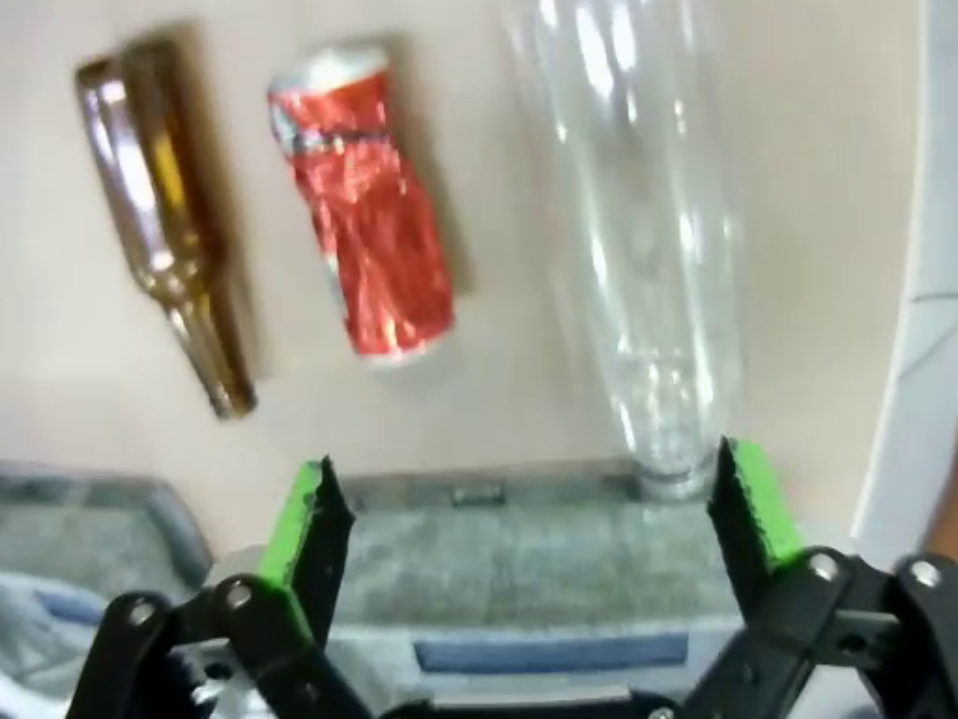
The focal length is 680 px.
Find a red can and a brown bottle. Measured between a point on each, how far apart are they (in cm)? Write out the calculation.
Red can: at (362, 190), depth ≈ 26.2 cm
Brown bottle: at (128, 92), depth ≈ 25.1 cm
Offset across the image ≈ 11.4 cm
Depth offset = 26.2 − 25.1 = 1.1 cm
Total distance = √(offset across the image² + depth offset²) = √(11.4² + 1.1²) = 11.5 cm
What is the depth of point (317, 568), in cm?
11.4
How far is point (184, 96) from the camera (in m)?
0.290
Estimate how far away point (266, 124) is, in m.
0.298
